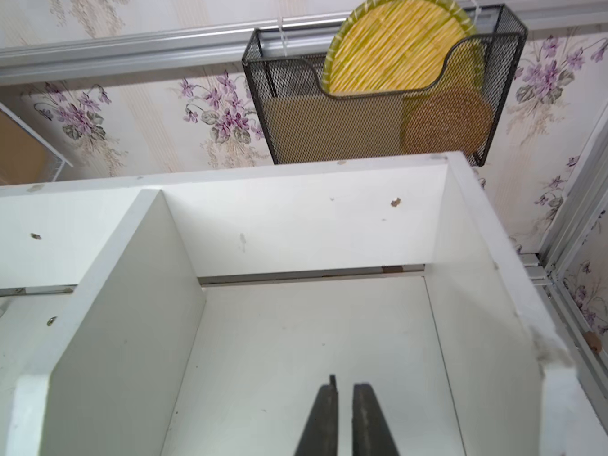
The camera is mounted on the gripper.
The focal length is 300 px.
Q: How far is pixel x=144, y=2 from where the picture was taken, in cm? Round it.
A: 38
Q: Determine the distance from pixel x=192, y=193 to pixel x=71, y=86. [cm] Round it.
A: 38
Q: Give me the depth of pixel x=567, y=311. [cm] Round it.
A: 49
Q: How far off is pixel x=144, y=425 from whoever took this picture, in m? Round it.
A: 0.18
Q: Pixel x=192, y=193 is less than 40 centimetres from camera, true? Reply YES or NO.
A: YES
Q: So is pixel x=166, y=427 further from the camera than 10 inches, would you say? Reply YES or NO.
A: NO
